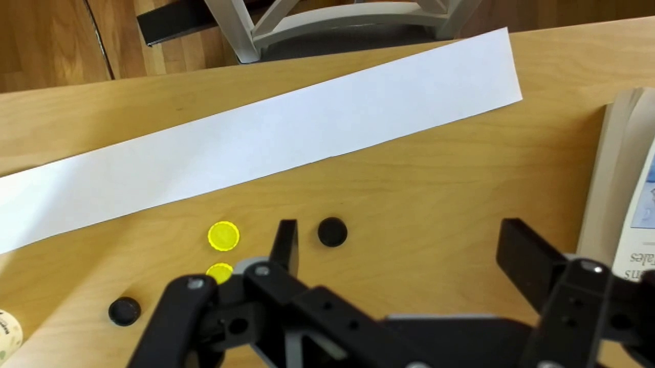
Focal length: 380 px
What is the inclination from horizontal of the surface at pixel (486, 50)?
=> 0°
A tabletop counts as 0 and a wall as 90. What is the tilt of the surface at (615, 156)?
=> 88°
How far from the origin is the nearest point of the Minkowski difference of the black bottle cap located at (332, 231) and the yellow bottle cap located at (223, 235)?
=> 8.5 centimeters
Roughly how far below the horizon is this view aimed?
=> 81°
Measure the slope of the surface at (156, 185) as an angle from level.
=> 0°
